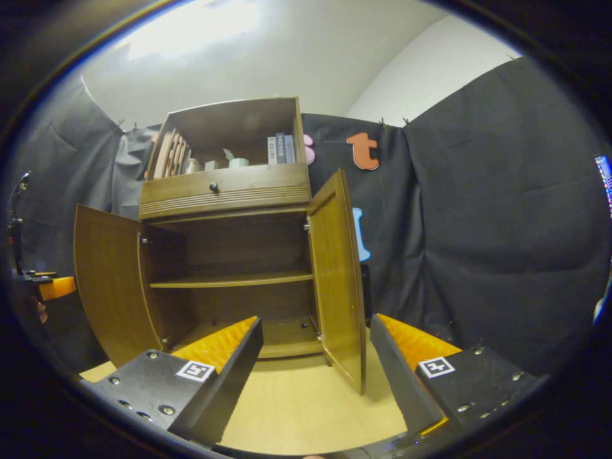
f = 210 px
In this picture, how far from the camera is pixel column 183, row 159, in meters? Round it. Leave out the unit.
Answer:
0.85
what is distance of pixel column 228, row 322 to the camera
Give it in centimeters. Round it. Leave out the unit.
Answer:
83
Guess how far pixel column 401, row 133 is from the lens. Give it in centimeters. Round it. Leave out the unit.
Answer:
121
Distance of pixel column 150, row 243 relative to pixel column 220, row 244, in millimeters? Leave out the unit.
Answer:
358
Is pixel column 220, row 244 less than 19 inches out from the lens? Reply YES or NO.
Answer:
NO.
